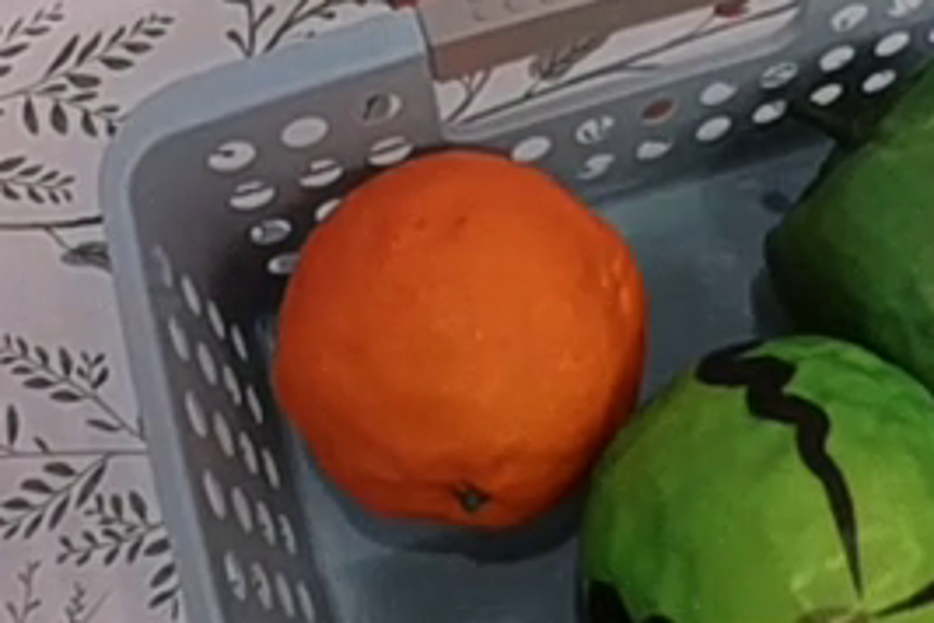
Dragging the mouse pointer from the green ball to the orange at (460, 320) in this image, which way would it move, right or left?
=> left
Cropping away the half of the image with the green ball, which half would be kept, right or left?
=> left
